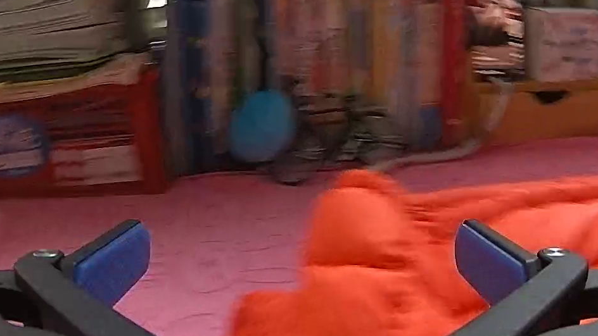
Quick check: how far is the model bicycle located at x=336, y=128 from the blue ball located at x=262, y=128 in meters? 0.100 m.
How wide is the blue ball located at x=262, y=128 from the gripper's point of view in meters? 0.069 m.
